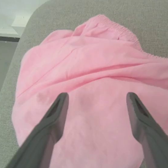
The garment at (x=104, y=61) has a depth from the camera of 150 millimetres.
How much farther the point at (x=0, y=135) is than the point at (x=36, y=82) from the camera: 62 millimetres.
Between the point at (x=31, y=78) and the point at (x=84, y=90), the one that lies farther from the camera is the point at (x=31, y=78).
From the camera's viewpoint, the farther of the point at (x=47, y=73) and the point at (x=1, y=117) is the point at (x=1, y=117).
